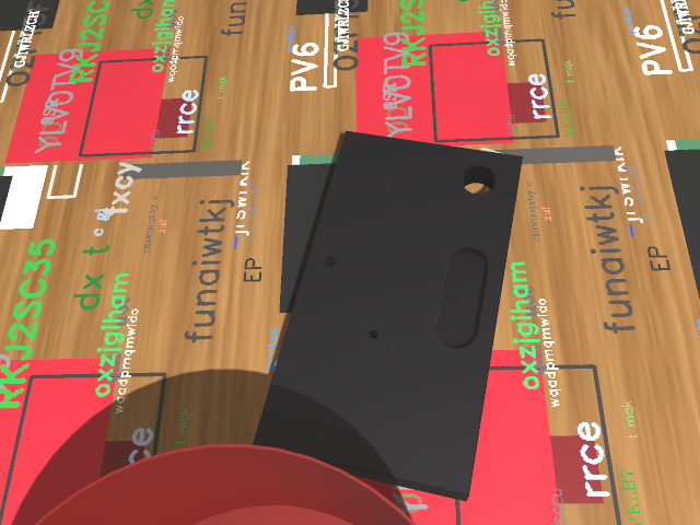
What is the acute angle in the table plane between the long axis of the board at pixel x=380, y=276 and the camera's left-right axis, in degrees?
77 degrees
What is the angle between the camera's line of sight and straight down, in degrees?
28 degrees
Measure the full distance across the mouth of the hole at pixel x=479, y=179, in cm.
2 centimeters
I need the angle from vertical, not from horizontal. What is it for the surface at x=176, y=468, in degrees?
1 degree
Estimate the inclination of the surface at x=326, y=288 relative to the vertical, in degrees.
90 degrees
